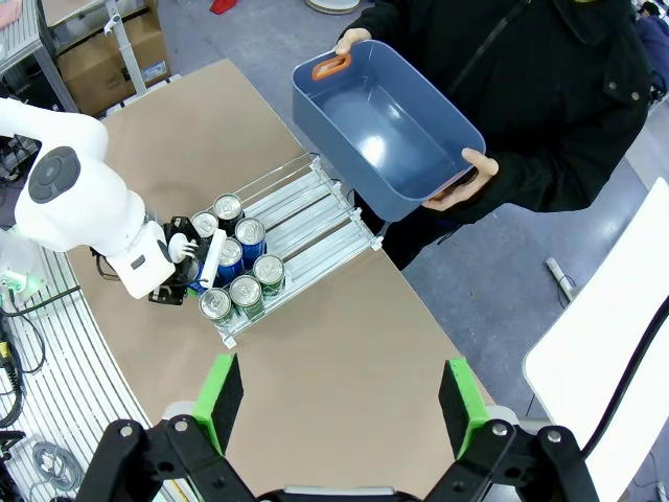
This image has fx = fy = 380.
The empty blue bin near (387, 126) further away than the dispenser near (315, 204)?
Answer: no
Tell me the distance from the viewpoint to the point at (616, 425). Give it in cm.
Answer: about 75.3 centimeters
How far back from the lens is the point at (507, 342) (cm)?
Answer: about 175.9 centimeters
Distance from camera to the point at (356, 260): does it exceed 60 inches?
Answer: no
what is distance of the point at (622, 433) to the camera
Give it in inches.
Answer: about 29.4 inches
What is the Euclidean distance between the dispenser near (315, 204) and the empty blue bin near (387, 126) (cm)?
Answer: about 25.8 centimeters
